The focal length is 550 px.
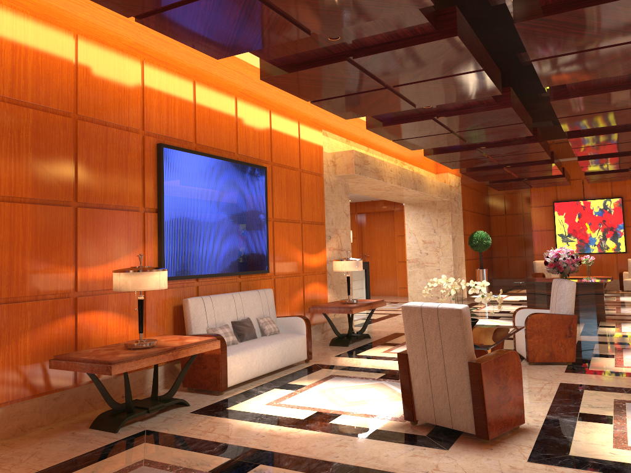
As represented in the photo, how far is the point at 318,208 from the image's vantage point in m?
8.88

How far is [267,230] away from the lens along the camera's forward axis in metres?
7.42

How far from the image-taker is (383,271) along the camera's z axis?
17426 mm

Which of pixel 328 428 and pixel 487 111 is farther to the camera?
pixel 487 111

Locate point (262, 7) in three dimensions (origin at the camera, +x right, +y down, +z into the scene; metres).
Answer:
(-0.42, -1.61, 4.25)

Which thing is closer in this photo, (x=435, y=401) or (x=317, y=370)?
(x=435, y=401)

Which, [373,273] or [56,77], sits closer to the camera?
[56,77]

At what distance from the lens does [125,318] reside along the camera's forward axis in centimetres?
528

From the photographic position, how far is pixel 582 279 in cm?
1029

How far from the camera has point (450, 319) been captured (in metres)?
3.88

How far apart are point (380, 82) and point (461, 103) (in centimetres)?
178

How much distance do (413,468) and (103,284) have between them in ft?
10.5

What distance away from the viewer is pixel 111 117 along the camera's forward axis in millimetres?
5293

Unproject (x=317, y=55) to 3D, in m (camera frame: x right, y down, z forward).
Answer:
(0.02, -1.62, 5.57)

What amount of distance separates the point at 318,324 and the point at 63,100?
5.30 m

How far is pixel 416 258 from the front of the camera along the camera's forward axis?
15177mm

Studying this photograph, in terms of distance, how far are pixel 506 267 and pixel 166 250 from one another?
17338mm

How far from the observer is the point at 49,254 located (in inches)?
182

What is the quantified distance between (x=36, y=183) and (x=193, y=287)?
2.14m

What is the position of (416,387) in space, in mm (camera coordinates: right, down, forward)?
(770, 1318, 4171)

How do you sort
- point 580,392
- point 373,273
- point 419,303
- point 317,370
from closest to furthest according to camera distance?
point 419,303, point 580,392, point 317,370, point 373,273

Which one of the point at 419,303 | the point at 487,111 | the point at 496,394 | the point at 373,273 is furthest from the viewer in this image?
the point at 373,273

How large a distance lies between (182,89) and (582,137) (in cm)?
713
